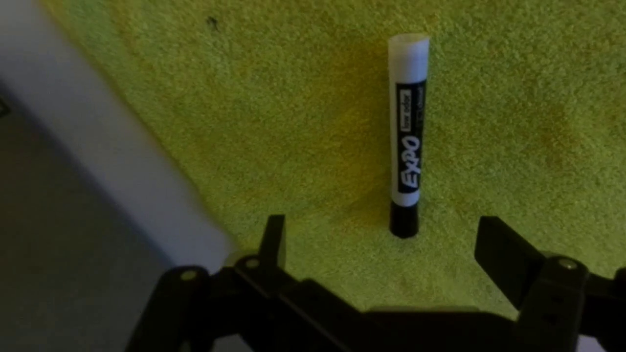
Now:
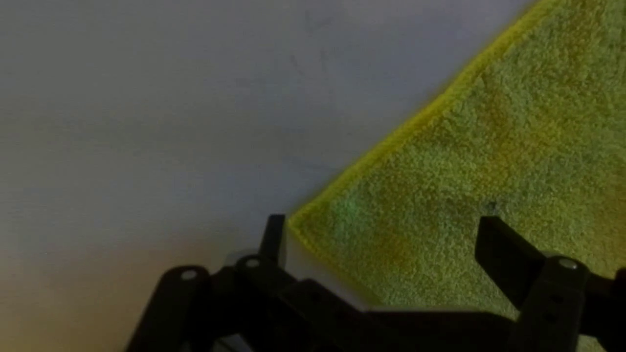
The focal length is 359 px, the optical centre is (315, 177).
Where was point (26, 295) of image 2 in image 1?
out of view
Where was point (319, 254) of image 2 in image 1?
[68, 29]
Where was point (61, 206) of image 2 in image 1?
out of view
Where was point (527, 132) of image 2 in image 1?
out of view
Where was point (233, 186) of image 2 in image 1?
out of view
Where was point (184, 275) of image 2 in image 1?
on the gripper
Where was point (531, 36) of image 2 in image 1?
out of view
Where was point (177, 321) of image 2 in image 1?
on the gripper
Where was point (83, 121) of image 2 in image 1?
out of view
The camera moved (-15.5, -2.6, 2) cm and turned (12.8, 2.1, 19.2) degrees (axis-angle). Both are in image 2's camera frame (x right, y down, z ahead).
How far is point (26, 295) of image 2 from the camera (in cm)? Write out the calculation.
Same point in image 1: out of view, so can't triangulate
Depth by eye ≈ 18.5 cm
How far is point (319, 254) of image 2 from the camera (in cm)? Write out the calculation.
Same point in image 1: (68, 29)
Lens distortion: small
Corrected for the turn = (68, 29) rotated by (-12.8, -2.1, -19.2) degrees = (37, 200)
Shift in x = 37 − 319 = -282 px
Pixels from centre = 37 − 315 = -278 px
Depth = (focal length × move right − pixels from centre × move ahead) / shift = (359 × (-15.5) − (-278) × 2) / (-282) = (-5564.5 − (-556)) / (-282) = -5008.5 / (-282) = 17.8 cm
